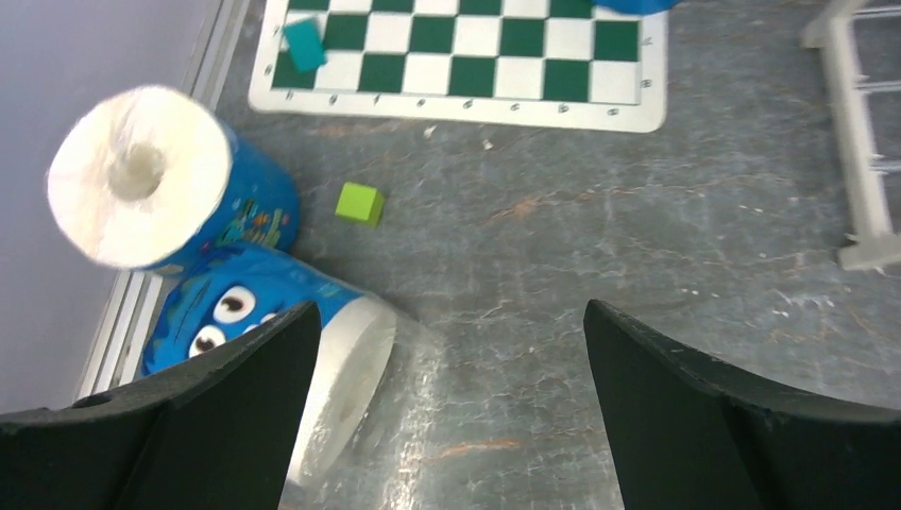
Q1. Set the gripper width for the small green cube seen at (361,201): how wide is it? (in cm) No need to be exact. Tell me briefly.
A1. The true width of the small green cube seen at (361,201) is 3cm.

